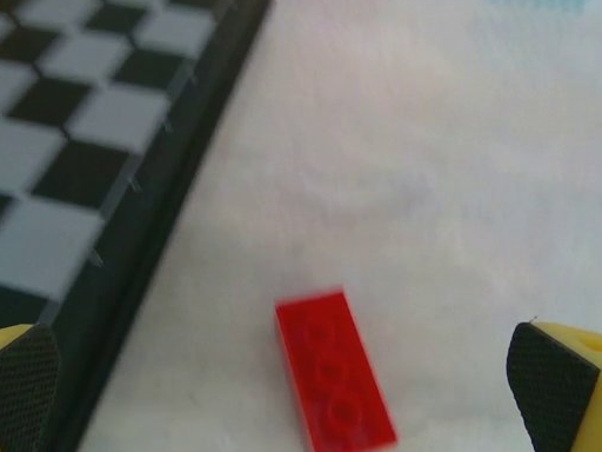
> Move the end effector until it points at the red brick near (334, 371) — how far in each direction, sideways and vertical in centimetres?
2 right, 8 down
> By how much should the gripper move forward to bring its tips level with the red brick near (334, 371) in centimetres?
6
